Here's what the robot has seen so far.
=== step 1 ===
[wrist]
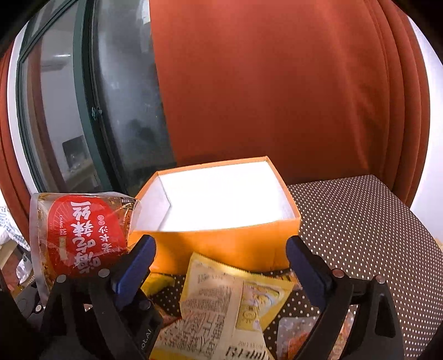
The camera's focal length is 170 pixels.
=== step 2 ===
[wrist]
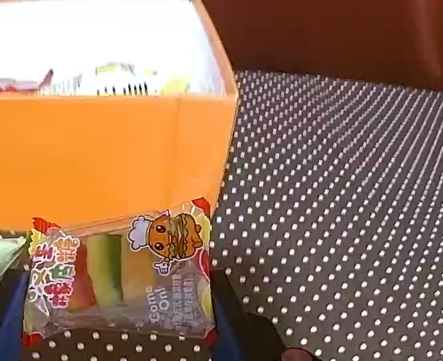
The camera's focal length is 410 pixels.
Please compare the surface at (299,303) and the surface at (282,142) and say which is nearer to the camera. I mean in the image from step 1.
the surface at (299,303)
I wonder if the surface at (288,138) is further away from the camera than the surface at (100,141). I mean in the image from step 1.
no
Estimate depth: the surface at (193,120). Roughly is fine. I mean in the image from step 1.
388mm
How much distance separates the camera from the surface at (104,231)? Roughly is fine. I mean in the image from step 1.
110mm
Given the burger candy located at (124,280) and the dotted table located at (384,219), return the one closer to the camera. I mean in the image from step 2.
the burger candy
